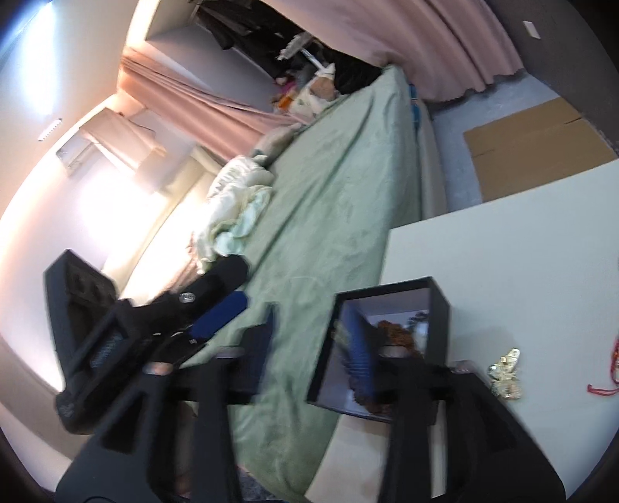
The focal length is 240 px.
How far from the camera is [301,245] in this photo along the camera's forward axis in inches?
20.34

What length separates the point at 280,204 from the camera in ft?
2.78

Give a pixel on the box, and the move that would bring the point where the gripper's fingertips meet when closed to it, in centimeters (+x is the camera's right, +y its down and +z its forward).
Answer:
(379,341), offset (2.6, 0.0, -4.4)

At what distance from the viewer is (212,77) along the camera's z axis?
164.4 cm

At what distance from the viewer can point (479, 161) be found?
78.9 cm

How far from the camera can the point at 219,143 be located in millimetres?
2063

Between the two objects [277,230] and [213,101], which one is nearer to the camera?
[277,230]

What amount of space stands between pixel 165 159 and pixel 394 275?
2499mm

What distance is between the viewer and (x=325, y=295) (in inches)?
13.96

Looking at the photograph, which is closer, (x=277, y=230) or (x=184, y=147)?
(x=277, y=230)

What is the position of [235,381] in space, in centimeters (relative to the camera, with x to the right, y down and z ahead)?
(-2.4, 4.3, 6.5)

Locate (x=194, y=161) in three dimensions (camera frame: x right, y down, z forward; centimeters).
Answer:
(-123.2, -92.4, 221.6)

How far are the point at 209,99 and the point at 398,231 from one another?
2.04 metres

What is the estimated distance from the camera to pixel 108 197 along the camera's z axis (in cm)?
156.5

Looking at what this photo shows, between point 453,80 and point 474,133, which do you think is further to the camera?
point 453,80

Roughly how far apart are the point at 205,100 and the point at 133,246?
141.2 cm

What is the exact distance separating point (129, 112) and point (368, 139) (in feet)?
9.12

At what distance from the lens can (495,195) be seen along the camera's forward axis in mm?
659
